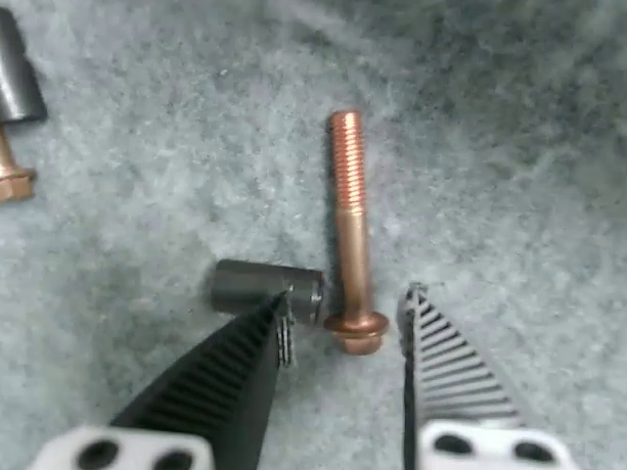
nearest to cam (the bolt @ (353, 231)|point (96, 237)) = The bolt @ (353, 231)
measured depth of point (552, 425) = 6 inches
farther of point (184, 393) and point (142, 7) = Point (142, 7)
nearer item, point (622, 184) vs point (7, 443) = Point (622, 184)
